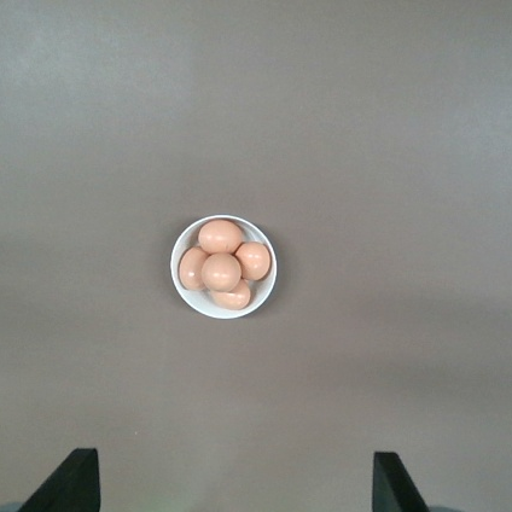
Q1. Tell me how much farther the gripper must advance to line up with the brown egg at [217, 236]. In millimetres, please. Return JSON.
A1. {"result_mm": 367}

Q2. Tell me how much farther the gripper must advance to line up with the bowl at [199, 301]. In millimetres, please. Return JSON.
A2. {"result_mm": 389}

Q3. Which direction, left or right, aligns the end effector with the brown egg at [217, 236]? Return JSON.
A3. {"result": "left"}

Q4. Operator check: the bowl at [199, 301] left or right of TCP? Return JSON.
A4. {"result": "left"}

